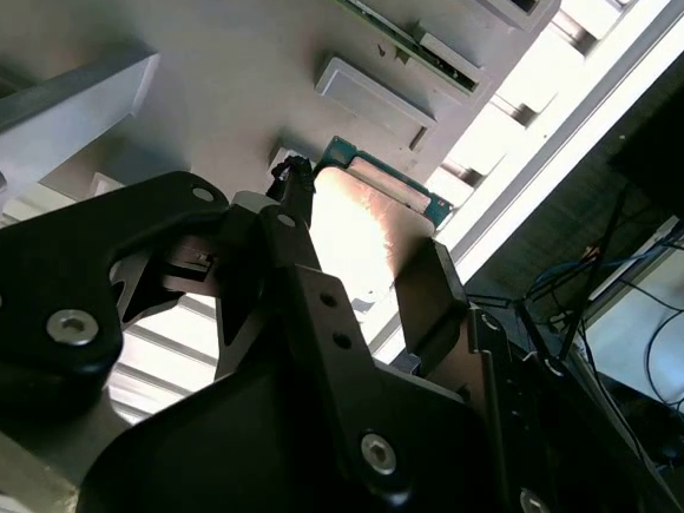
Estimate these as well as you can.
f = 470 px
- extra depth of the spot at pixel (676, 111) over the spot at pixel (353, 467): 97.4 centimeters
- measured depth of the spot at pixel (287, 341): 8.5 centimeters
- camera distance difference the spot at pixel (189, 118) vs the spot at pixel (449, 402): 13.3 centimeters
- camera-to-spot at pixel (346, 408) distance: 7.0 centimeters
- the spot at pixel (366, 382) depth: 7.7 centimeters
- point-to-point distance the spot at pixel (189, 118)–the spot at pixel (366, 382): 19.0 centimeters
